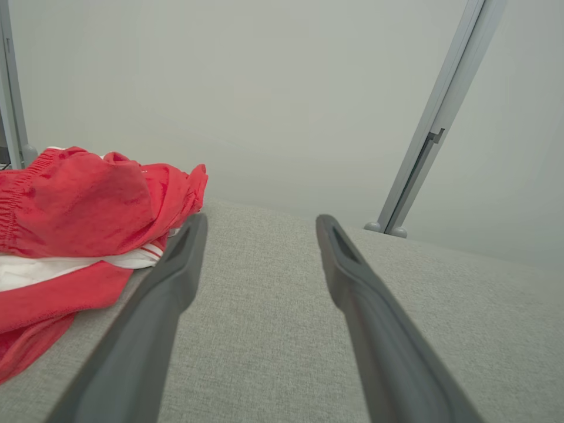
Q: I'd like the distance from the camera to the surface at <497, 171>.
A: Approx. 0.672 meters
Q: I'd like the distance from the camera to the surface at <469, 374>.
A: Approx. 0.249 meters
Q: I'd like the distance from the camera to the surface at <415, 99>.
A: Approx. 0.616 meters
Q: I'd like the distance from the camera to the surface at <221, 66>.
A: Approx. 0.613 meters
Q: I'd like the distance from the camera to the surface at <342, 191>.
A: Approx. 0.727 meters
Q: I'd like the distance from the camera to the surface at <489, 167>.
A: Approx. 0.669 meters
